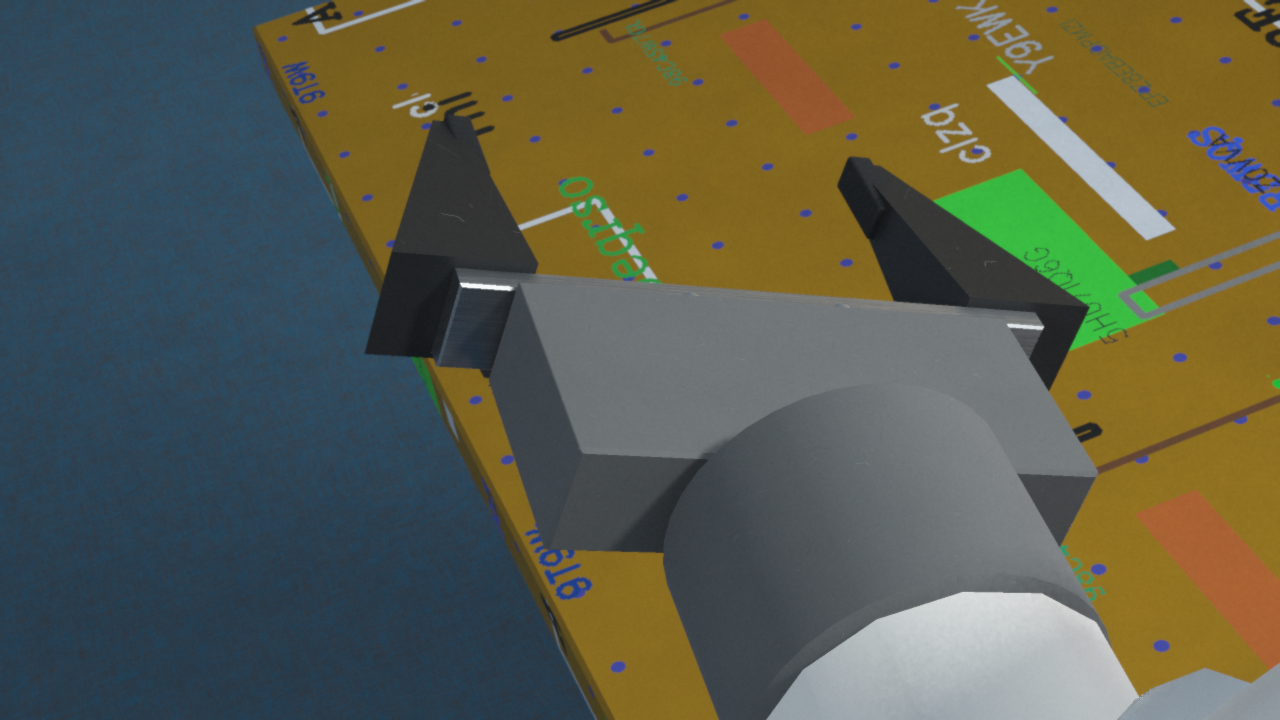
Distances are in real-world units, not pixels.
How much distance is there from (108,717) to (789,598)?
1731mm

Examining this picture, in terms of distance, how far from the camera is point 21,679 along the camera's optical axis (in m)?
2.07

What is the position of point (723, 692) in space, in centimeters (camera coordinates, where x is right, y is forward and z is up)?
(1.4, 39.0, -5.7)

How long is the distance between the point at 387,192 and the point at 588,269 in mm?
127

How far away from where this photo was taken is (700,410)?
0.42 m

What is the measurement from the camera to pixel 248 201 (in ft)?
8.59

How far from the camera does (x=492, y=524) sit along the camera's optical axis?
212.7 centimetres

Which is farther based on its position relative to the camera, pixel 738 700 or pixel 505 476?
pixel 505 476

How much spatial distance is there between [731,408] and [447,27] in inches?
30.83

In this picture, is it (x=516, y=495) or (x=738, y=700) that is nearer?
(x=738, y=700)

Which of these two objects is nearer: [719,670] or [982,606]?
[982,606]

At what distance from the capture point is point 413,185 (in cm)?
46.5

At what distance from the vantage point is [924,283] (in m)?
0.50

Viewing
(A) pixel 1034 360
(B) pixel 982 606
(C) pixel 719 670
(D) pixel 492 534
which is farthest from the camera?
(D) pixel 492 534

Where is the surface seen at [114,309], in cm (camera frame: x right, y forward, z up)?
(-57.8, 249.4, 5.6)

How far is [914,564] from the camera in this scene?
372mm

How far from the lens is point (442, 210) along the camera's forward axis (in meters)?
0.46

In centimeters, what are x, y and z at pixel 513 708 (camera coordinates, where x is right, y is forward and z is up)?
(-10.8, 194.3, -29.9)

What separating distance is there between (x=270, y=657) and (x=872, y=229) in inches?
62.66

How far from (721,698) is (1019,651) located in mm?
58

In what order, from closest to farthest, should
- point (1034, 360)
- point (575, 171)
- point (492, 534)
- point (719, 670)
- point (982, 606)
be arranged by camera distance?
point (982, 606), point (719, 670), point (1034, 360), point (575, 171), point (492, 534)

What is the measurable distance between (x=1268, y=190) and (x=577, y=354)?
609 millimetres

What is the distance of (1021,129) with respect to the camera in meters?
1.03
